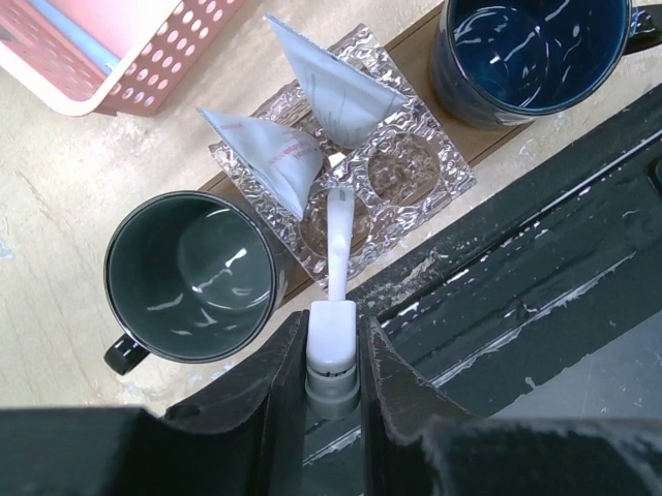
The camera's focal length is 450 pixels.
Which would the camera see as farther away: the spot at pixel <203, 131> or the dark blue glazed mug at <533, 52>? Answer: spot at pixel <203, 131>
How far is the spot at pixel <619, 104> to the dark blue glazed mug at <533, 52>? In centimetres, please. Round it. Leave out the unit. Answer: 9
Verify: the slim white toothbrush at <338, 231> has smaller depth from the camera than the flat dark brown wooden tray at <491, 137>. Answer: Yes
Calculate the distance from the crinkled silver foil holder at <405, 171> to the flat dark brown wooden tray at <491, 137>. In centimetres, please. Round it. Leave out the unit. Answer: 11
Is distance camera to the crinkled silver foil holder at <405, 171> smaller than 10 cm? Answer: No
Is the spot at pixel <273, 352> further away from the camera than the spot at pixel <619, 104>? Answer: No
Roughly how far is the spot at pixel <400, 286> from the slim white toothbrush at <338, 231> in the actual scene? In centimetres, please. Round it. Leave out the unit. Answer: 20
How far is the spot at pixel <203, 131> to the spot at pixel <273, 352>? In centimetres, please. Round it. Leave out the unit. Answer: 27
